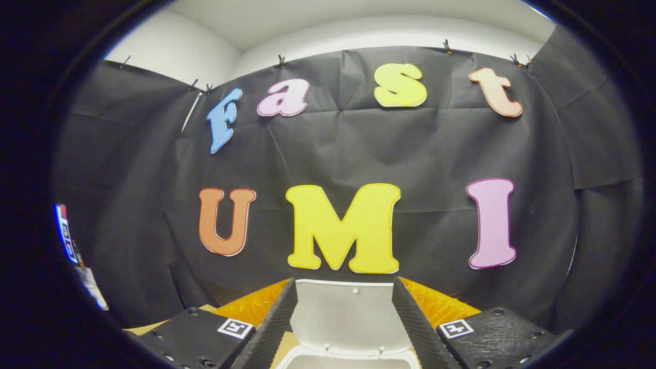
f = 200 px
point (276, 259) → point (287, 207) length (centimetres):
20.6
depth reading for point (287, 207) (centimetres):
63.5
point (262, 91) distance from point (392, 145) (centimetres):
67.5
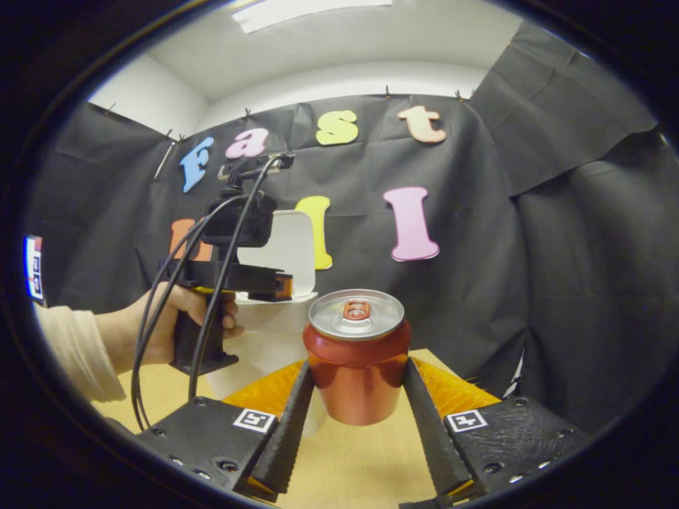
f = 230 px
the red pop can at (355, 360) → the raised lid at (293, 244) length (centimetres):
39.4
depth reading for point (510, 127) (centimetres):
54.4
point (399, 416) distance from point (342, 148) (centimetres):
107.5
